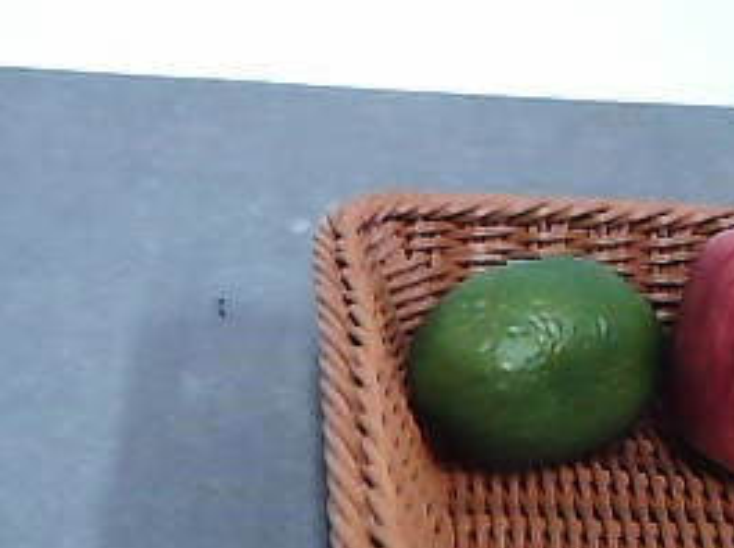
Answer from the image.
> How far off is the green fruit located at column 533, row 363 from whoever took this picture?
Depth: 33.4 cm.
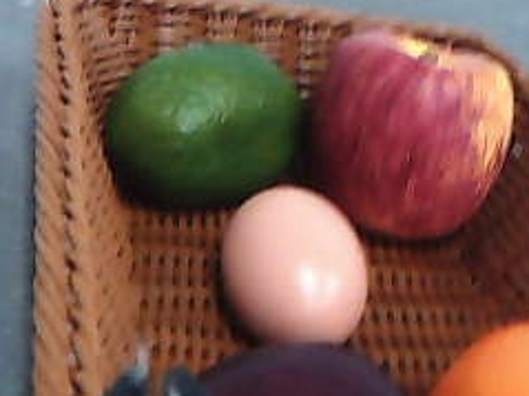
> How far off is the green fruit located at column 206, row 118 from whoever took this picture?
Depth: 34.1 cm.
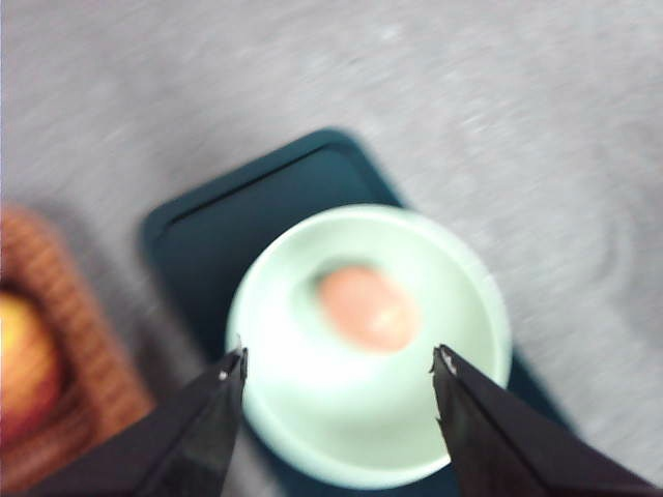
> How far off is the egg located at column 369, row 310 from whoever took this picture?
Depth: 28.6 cm.
